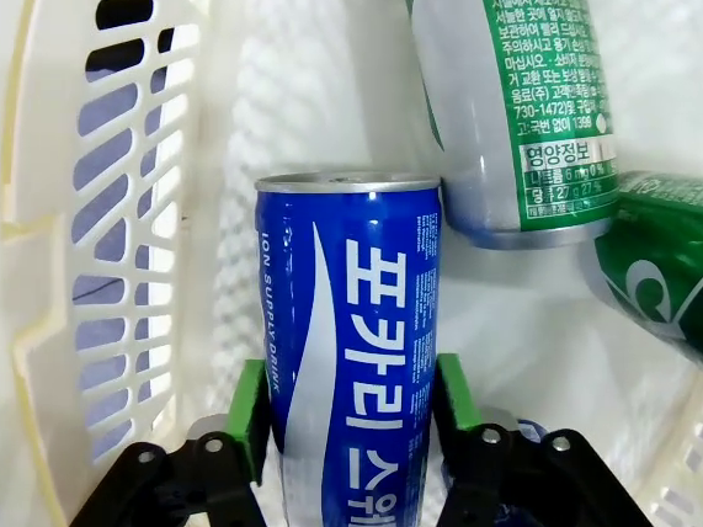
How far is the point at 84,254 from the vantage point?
0.281 feet

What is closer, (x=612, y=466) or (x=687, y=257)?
(x=687, y=257)

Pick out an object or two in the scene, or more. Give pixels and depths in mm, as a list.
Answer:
- blue can (352,362): 109 mm
- cream-white Shopping basket (120,202): 99 mm

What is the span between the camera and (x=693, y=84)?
134 mm

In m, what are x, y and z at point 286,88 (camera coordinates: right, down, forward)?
(-0.022, -0.058, 0.139)

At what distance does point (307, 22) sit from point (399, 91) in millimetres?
39

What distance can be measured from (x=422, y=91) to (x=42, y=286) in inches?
4.86

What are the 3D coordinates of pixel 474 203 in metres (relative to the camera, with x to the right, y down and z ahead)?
(0.029, -0.014, 0.102)

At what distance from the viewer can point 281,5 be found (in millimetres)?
132

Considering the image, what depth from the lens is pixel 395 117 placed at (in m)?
0.142

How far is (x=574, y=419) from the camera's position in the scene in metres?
0.171

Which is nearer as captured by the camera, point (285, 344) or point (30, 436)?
point (30, 436)

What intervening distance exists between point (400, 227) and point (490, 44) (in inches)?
1.85

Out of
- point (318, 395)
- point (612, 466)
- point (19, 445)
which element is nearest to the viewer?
point (19, 445)

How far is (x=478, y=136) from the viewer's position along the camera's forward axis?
96 mm

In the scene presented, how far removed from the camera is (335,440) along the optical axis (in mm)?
115

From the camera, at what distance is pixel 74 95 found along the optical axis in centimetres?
7.0

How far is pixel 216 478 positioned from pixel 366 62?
0.421 ft
